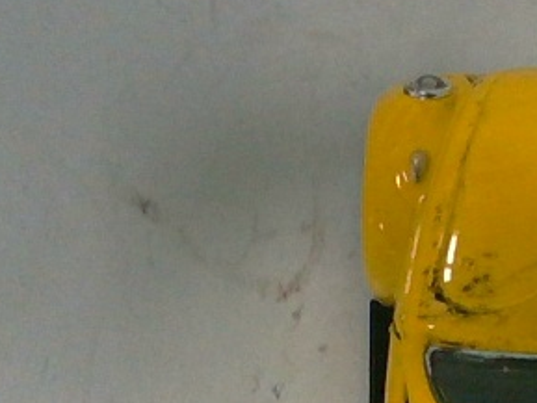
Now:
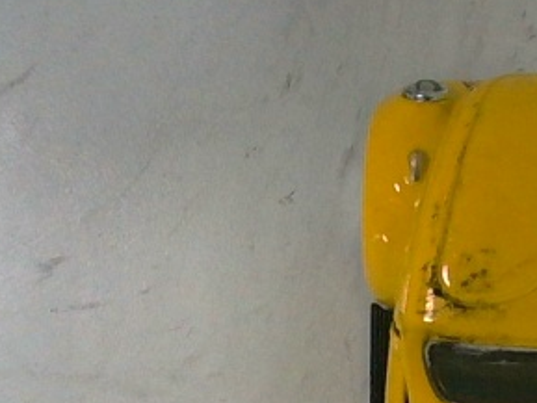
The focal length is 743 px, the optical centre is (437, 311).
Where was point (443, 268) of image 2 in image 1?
moved
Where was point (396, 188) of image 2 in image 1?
moved
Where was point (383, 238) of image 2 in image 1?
moved
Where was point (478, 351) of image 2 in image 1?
moved
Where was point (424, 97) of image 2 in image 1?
moved
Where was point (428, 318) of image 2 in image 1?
moved
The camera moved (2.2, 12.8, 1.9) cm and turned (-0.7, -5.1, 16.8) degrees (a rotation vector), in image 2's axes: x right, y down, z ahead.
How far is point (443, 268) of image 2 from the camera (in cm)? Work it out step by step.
In image 1: it moved, so can't triangulate
Depth by eye ≈ 8.4 cm
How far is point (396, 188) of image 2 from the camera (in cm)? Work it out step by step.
In image 1: it moved, so can't triangulate
Depth by eye ≈ 8.9 cm
